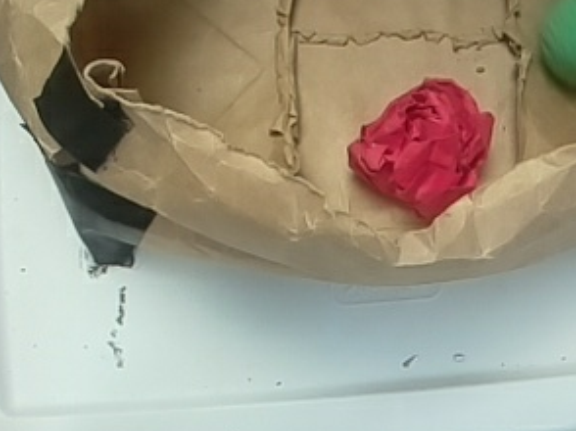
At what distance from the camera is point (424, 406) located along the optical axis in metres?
0.277

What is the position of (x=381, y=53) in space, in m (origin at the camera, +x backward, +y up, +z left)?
(-0.306, 0.075, -0.043)

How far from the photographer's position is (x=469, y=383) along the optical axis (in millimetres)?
278

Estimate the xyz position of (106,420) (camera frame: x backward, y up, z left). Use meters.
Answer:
(-0.283, -0.091, 0.081)

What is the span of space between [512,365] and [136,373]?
16.8 cm

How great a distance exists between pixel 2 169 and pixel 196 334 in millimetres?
120

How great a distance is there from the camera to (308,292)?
0.289 metres

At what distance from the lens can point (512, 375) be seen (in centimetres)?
27.7

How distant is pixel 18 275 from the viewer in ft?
0.976

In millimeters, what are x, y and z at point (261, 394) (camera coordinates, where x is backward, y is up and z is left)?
(-282, -79, 12)

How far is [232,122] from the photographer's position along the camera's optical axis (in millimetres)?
302

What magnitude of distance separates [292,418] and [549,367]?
0.383ft

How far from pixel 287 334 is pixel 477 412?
9.1cm

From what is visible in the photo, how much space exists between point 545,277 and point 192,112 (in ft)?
0.581

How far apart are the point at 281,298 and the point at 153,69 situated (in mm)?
122

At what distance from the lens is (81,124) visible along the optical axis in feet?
0.600

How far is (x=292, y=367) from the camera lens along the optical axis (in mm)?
283

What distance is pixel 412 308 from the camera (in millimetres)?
285
